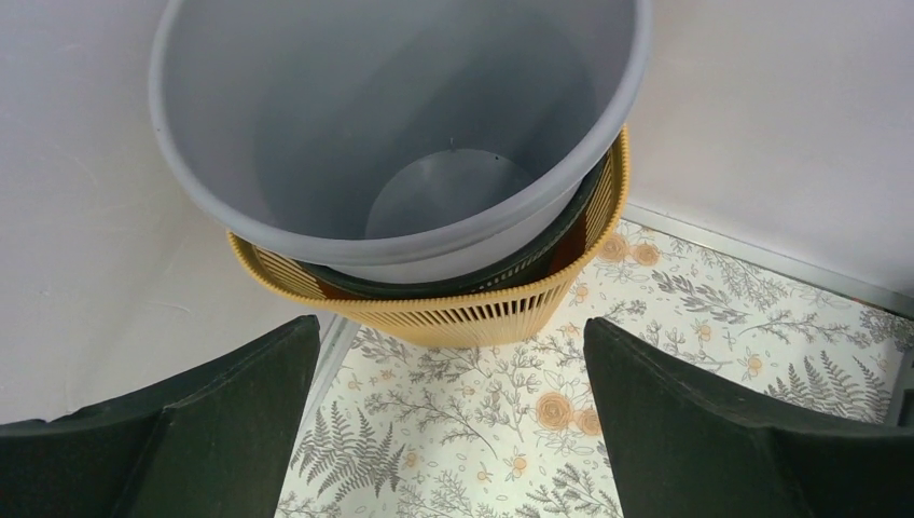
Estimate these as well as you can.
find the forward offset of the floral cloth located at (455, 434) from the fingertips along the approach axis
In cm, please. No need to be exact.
10 cm
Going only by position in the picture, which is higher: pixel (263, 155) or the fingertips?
pixel (263, 155)
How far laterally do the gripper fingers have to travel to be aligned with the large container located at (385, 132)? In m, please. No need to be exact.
left by 0.07 m
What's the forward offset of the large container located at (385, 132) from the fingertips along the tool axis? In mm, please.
286 mm
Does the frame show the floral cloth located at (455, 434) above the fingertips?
no
